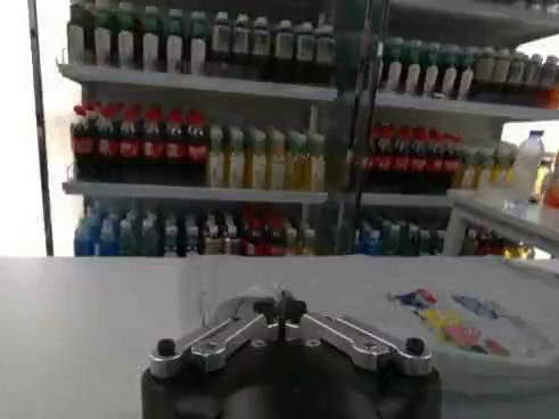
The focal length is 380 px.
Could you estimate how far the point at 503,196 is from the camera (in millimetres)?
1165

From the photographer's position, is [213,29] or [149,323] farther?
[213,29]

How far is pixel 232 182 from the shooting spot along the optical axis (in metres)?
1.29

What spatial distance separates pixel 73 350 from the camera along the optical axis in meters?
0.33

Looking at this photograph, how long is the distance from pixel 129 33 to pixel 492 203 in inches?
47.96

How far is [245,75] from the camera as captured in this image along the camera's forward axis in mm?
1271

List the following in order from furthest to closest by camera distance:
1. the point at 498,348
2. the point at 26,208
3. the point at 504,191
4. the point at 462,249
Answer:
the point at 26,208
the point at 462,249
the point at 504,191
the point at 498,348

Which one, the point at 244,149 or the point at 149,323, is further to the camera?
the point at 244,149

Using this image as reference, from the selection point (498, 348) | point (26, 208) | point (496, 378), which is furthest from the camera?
point (26, 208)

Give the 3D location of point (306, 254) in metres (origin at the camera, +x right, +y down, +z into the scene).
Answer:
(0.099, 0.169, 1.418)

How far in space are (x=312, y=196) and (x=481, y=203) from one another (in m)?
0.52

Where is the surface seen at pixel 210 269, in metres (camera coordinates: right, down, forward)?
(-0.097, 0.083, 0.515)

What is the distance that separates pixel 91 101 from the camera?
1.41m

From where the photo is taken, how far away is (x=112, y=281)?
0.45m

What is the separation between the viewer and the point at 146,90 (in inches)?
56.97

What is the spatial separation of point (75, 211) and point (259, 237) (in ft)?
3.13

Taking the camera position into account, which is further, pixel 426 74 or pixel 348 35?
pixel 426 74

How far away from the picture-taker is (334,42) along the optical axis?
129.2 centimetres

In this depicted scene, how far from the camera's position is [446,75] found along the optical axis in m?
1.41

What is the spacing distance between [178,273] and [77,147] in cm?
87.4

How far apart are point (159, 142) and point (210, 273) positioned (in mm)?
823

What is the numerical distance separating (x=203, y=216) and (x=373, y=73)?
787 mm

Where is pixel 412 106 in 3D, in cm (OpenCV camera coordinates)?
(47.7, -37.1, 138.9)
